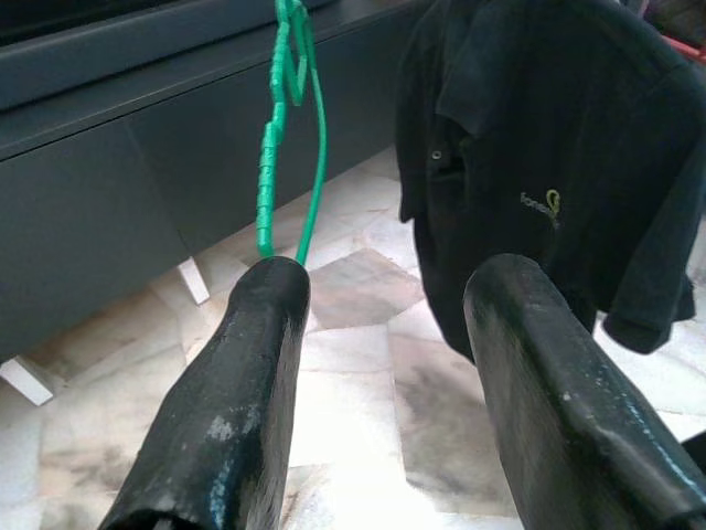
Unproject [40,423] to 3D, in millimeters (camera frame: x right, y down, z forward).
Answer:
(-635, 308, 877)

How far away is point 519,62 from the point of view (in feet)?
1.174

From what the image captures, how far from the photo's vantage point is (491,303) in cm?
9.1

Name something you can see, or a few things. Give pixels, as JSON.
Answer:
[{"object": "black shirt", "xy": [530, 167]}]

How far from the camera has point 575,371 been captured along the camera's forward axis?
0.209ft

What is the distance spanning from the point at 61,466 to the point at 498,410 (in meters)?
0.985

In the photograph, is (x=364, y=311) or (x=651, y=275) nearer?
(x=651, y=275)

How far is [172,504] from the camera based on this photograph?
0.076 m

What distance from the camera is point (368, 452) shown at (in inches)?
31.18

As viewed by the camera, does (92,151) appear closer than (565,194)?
No

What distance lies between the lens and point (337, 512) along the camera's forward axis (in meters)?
0.724

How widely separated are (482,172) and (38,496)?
0.912 metres

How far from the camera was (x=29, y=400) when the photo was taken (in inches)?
36.12

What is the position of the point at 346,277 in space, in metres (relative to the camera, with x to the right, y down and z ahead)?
(-0.027, 0.023, 1.124)

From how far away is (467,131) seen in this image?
42.1 centimetres

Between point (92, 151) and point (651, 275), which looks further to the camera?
point (92, 151)

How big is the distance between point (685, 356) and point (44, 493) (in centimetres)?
124.7

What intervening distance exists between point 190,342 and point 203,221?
30.3 cm
